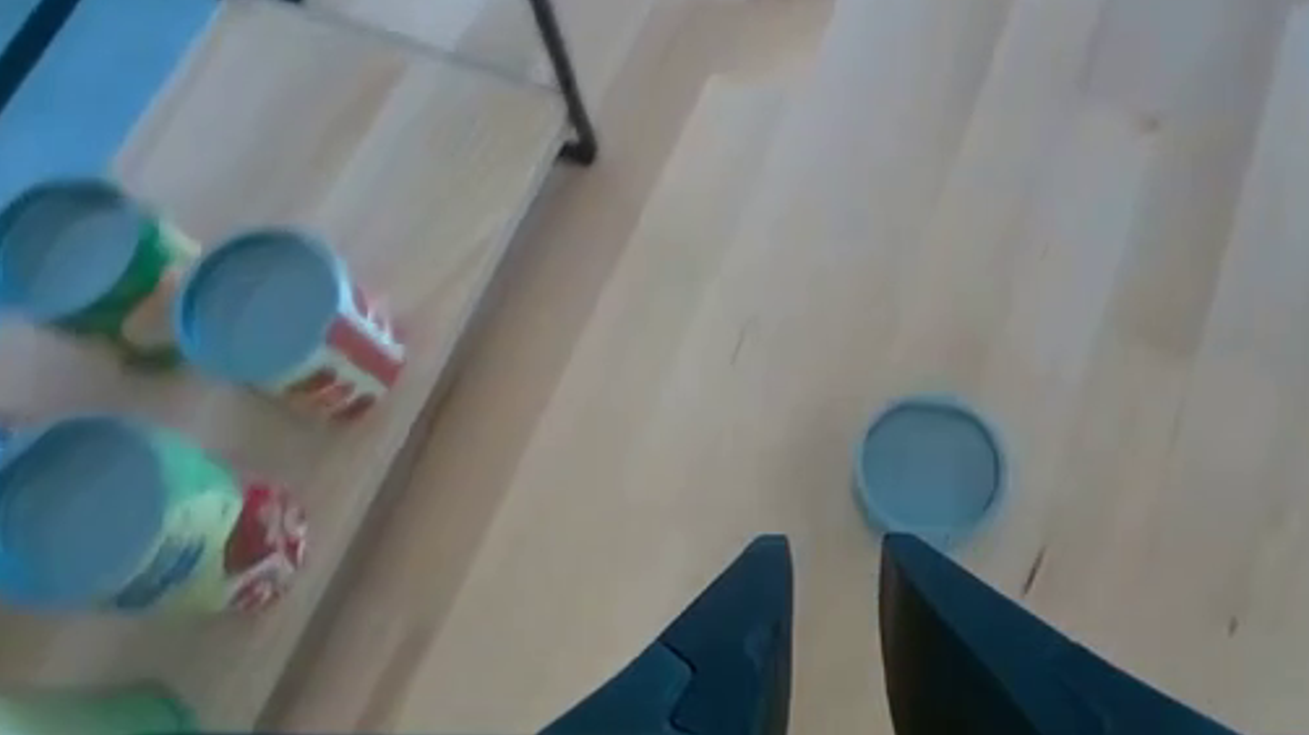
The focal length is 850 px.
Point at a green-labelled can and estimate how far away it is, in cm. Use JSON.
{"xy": [121, 522], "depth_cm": 27.2}
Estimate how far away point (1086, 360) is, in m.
0.41
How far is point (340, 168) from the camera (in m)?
0.40
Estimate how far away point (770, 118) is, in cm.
45.2
